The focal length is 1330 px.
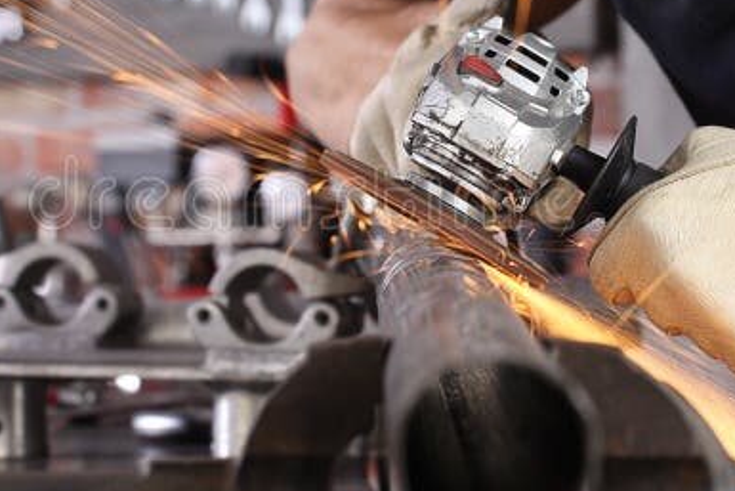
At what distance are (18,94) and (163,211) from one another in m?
1.40

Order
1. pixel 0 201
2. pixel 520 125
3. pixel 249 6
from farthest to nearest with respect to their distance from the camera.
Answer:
pixel 249 6
pixel 0 201
pixel 520 125

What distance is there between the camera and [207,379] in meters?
1.28

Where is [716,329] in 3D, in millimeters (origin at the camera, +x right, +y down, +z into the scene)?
(281, 67, 1087)

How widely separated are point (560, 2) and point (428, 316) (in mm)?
1429

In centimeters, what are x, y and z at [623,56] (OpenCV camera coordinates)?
(54, -40, 283)

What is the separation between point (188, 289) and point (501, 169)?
142 cm

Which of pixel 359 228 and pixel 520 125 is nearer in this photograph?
pixel 520 125

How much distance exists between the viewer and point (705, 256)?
106cm

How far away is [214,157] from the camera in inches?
136

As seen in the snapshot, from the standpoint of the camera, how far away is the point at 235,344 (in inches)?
49.4

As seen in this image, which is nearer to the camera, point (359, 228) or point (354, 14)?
point (359, 228)

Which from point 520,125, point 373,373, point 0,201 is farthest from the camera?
point 0,201

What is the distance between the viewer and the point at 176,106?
12.8 feet

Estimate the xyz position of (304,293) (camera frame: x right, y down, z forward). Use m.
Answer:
(-0.06, 0.05, 1.30)

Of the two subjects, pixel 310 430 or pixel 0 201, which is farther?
pixel 0 201

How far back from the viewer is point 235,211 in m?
3.06

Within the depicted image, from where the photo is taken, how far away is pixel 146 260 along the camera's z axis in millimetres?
3226

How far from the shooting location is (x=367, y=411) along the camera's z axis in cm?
62

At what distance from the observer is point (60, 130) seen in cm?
438

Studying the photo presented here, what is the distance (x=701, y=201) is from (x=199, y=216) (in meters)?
2.13

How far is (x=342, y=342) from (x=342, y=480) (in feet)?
1.78

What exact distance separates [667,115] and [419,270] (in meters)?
1.52
